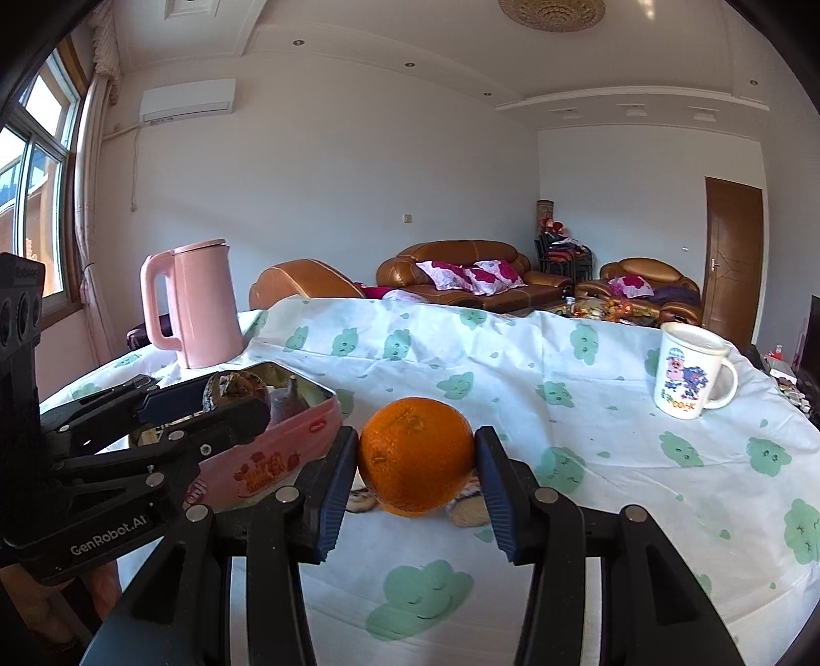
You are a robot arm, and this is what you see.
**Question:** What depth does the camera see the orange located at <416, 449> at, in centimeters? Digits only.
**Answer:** 10.3

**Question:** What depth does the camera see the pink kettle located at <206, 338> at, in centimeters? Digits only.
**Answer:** 45.8

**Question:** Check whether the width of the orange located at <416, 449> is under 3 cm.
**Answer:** No

